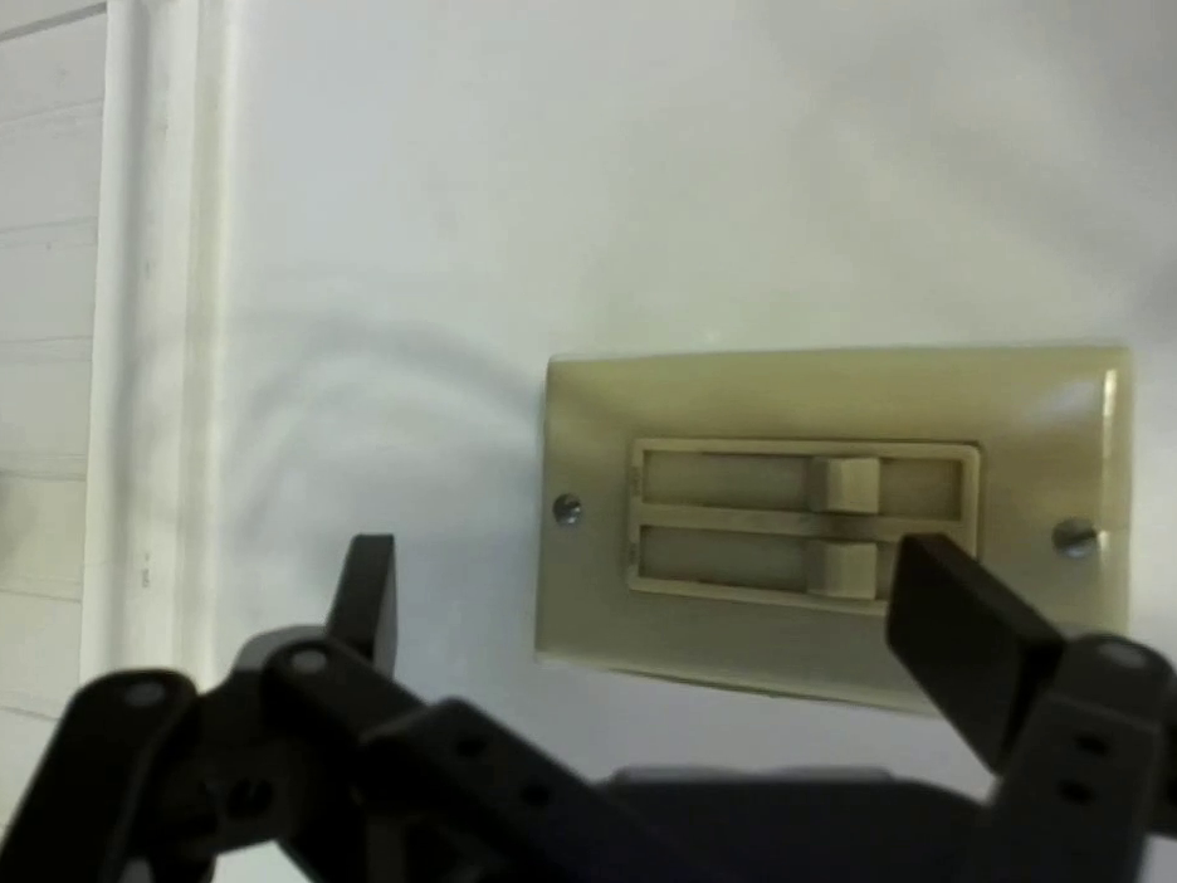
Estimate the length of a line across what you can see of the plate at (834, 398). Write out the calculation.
Physical span ≈ 7.0 cm
Edge pixels: (833, 350), (833, 702)
Apparent span = 702 - 350 = 352 px
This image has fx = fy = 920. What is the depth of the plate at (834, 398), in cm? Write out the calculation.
Distance from the camera = focal length × physical span / apparent span = 920 × 7.0 / 352 = 18.3 cm
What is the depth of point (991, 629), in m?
0.129
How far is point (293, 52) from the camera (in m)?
0.300
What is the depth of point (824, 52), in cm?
22.5
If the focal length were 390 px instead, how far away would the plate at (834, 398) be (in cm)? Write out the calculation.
Distance from the camera = focal length × physical span / apparent span = 390 × 7.0 / 352 = 7.8 cm
